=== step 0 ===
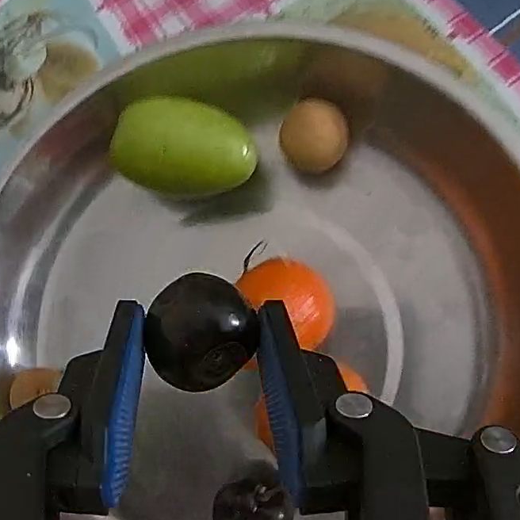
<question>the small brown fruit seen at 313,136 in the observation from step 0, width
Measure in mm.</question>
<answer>25 millimetres</answer>
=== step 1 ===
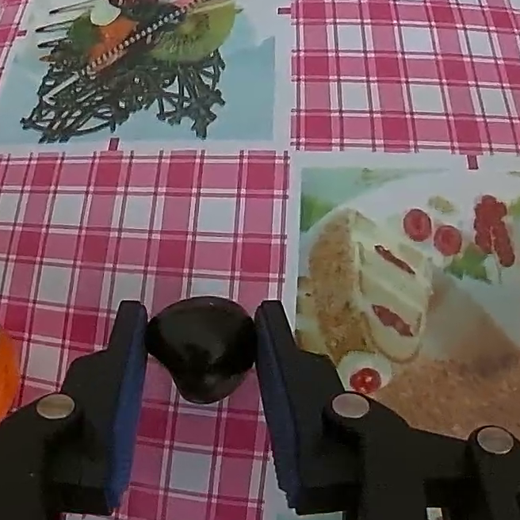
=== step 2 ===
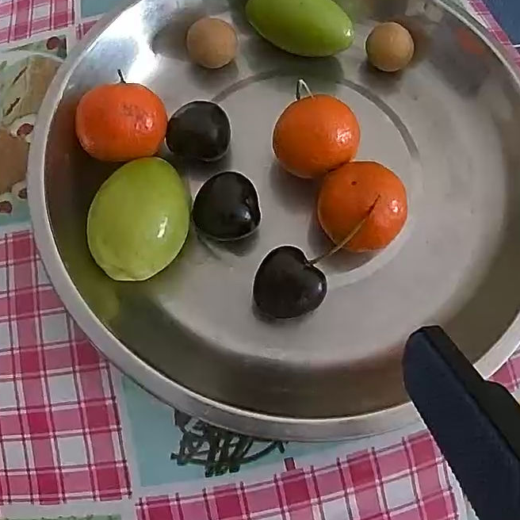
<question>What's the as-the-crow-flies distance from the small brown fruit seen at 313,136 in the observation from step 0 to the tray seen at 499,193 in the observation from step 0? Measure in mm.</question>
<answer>67 millimetres</answer>
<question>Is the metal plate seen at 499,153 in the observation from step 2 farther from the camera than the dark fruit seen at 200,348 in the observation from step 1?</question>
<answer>Yep</answer>
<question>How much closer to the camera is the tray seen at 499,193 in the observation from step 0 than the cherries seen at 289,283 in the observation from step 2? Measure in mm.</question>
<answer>40 millimetres</answer>
